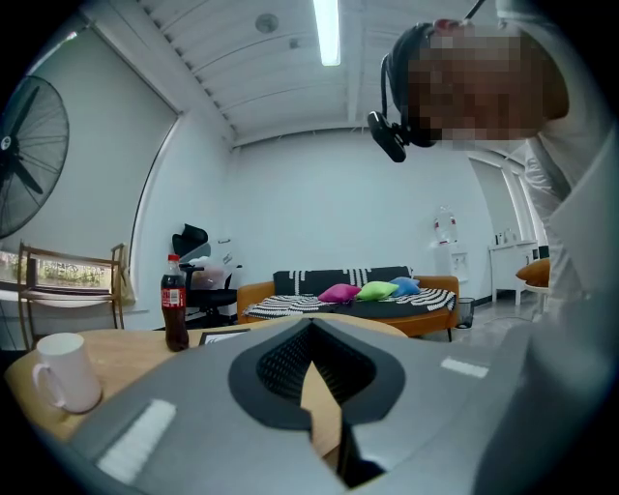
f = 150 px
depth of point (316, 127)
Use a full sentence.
The z-distance from the camera to point (316, 127) is 1.83 m.
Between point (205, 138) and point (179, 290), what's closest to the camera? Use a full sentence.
In this photo, of point (205, 138) and point (179, 290), the one closer to the camera is point (179, 290).
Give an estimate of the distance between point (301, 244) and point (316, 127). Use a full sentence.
From point (301, 244) to point (316, 127) it is 1.78 m.
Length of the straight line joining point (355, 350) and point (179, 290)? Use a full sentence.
Point (179, 290) lies at a distance from point (355, 350) of about 0.41 m.
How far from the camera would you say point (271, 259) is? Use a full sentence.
The distance from the camera to point (271, 259) is 1.75 m.
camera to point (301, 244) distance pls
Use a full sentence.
Point (301, 244) appears at a camera distance of 1.73 m.
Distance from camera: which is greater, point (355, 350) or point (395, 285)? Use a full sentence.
From the camera's viewpoint, the farther of point (355, 350) and point (395, 285) is point (395, 285).
